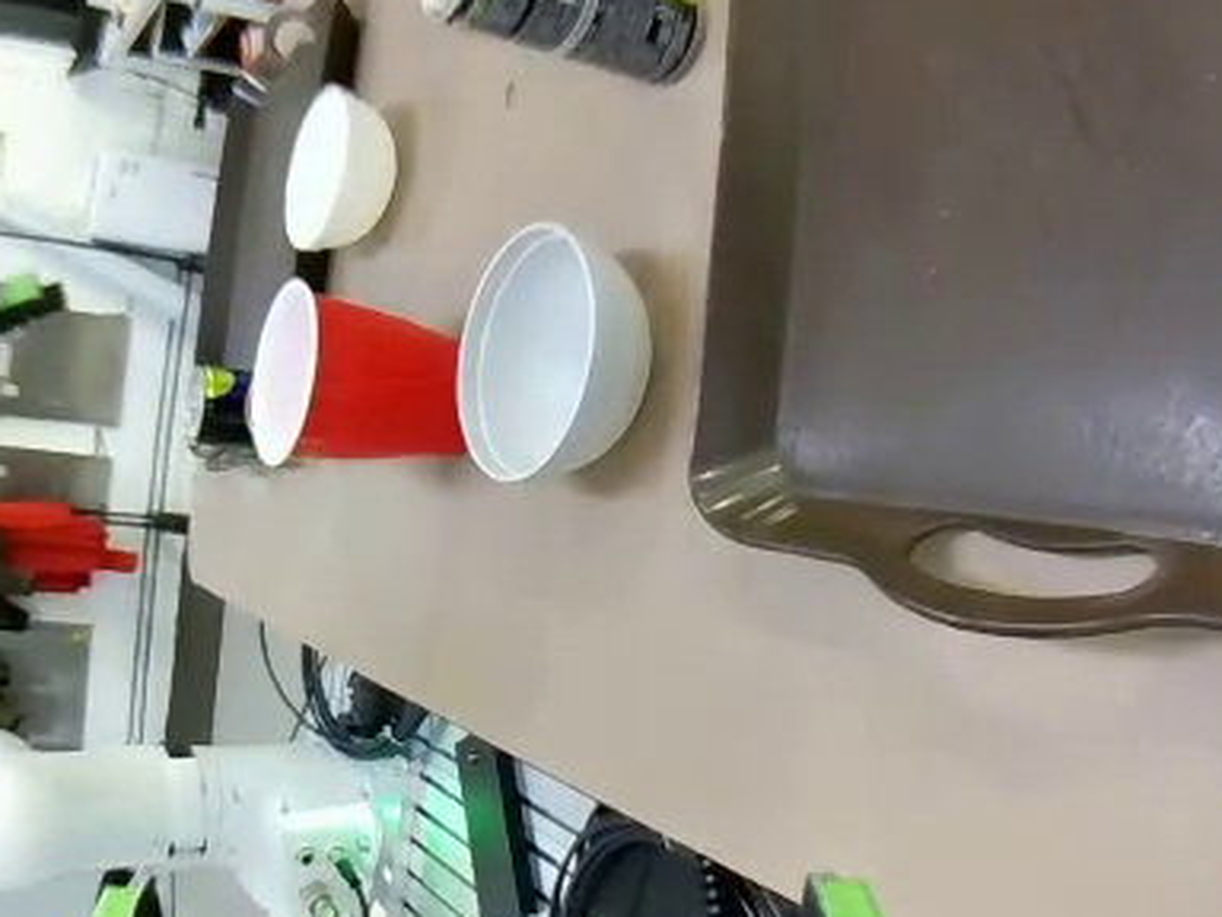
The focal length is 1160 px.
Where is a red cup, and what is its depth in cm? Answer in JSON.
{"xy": [377, 380], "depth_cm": 57.3}
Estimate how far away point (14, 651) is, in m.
4.148
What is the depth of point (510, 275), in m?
0.520
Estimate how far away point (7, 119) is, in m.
3.916
